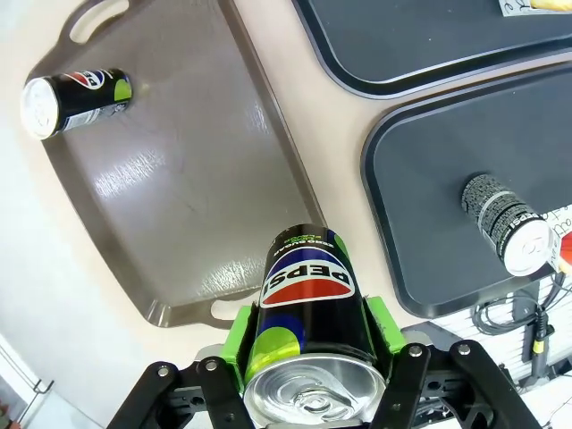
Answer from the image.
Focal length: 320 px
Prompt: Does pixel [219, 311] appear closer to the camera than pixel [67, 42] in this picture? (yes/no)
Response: No.

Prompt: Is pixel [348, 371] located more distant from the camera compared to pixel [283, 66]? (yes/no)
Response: No.

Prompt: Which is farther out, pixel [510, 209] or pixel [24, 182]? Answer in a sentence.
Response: Comparing pixel [24, 182] and pixel [510, 209], the more distant object is pixel [24, 182].

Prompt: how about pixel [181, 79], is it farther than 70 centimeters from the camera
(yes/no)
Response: No.

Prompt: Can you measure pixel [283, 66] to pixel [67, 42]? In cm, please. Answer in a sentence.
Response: Going straight from pixel [283, 66] to pixel [67, 42] covers 25.3 centimeters.

